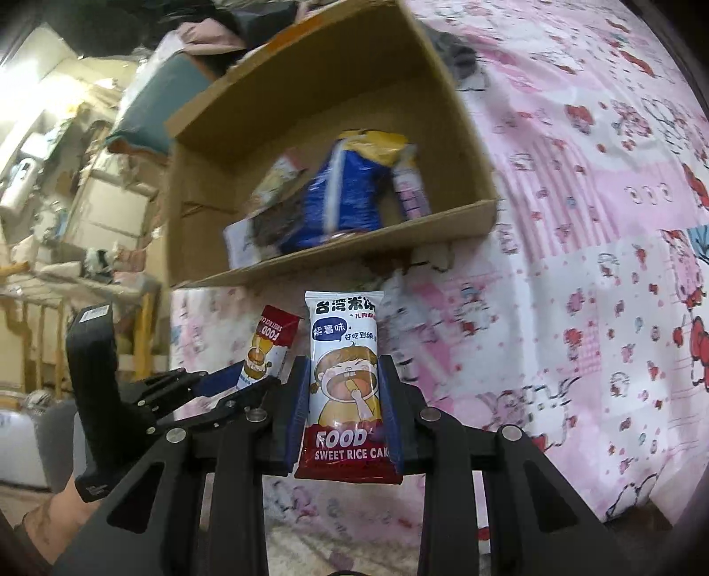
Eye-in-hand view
Let me check the distance from the blue bag at (x=350, y=195) to pixel (x=292, y=149).

0.128 meters

I'm trying to tell which is farther from the camera, pixel (x=178, y=360) or pixel (x=456, y=333).

pixel (x=178, y=360)

how far away is the blue bag at (x=350, y=195) from the camera in this shot

0.206 meters

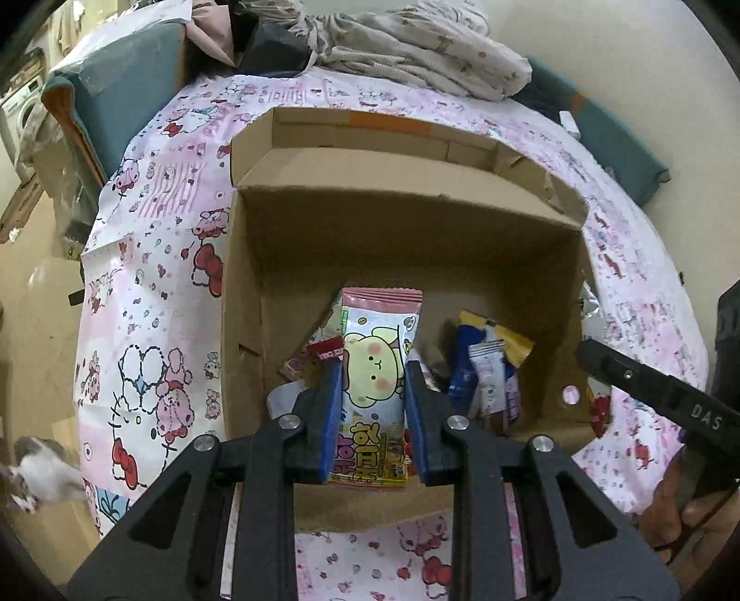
Let me check the distance from pixel (x=588, y=458) to the open cardboard box at (x=398, y=231).

0.337 meters

I'm trying to tell which is farther from the camera, the open cardboard box at (x=398, y=231) or the pink cartoon snack packet at (x=377, y=370).

the open cardboard box

how far away is the pink cartoon sheet at (x=153, y=287) from the camera in this shot

0.227 meters

